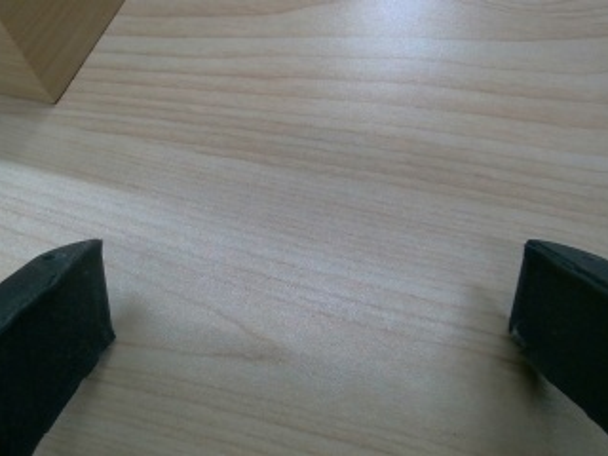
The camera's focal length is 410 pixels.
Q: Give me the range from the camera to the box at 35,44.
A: Roughly 0.110 m
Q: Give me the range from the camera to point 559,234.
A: Roughly 0.114 m
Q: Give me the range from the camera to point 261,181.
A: Roughly 0.117 m
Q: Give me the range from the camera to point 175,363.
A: Roughly 0.094 m
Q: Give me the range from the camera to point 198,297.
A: Roughly 0.101 m
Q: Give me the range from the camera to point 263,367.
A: Roughly 0.095 m
